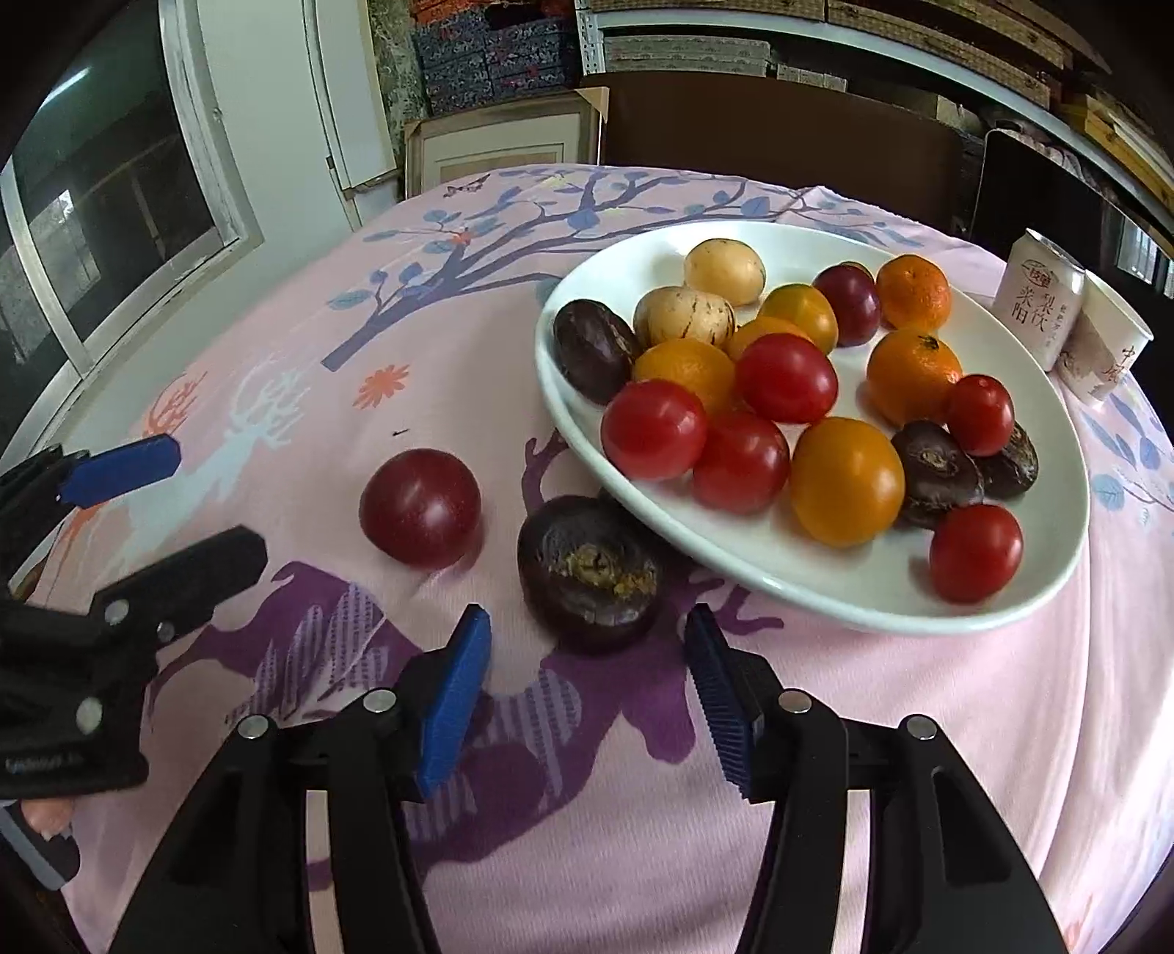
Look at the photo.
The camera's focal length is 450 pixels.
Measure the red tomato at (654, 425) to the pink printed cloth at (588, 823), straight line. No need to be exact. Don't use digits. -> eleven centimetres
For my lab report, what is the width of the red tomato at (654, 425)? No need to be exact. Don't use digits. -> three centimetres
